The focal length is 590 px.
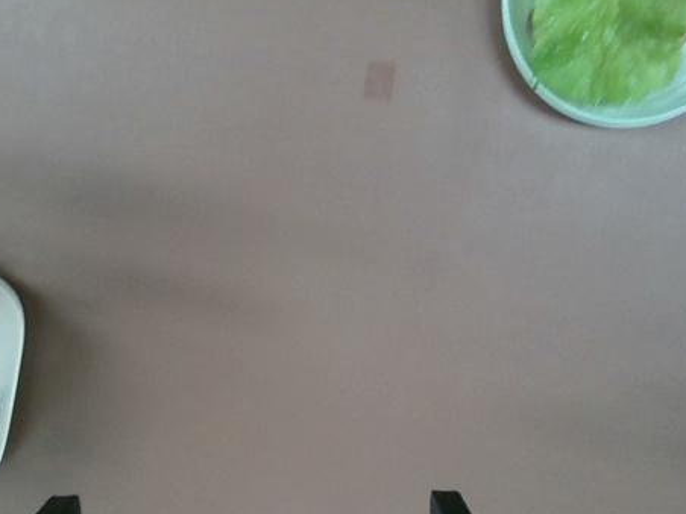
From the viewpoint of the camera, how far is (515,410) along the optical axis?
21.71 inches

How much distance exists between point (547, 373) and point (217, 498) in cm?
34.1

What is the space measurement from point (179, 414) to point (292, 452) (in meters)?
0.116

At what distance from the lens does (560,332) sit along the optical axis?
537 millimetres

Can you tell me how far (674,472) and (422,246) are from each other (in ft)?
1.047

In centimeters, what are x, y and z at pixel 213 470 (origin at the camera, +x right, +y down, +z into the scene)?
(-12.9, 21.3, 56.9)

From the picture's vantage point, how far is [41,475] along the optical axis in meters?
0.574

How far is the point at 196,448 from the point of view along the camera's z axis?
22.24 inches

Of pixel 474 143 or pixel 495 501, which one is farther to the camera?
pixel 495 501

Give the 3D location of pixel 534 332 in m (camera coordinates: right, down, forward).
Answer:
(0.171, 0.068, 0.538)

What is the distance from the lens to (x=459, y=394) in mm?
549

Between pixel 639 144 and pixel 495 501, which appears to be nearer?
pixel 639 144

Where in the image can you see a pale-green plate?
(522, 18)

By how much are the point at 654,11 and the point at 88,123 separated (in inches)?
18.03

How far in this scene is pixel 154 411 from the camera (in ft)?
1.832

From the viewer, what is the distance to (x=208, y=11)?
0.492 meters

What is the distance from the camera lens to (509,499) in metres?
0.568
